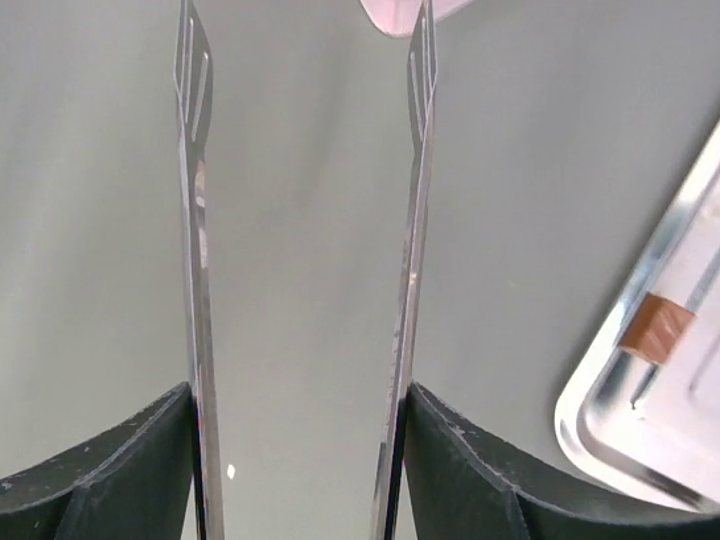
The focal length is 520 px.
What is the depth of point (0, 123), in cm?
32.5
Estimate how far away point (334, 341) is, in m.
0.32
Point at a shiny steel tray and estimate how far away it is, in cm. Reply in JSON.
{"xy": [645, 409], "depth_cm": 30.3}
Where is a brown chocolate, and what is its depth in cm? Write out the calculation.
Pixel: (659, 322)
Edges: (640, 357), (672, 302)
Span in the image = √((672 − 640)² + (357 − 302)²) = 64 px
Real span ≈ 3.5 cm
Distance = focal length × real span / span in the image = 520 × 3.5 / 64 = 28.4 cm
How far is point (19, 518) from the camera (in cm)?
5.5
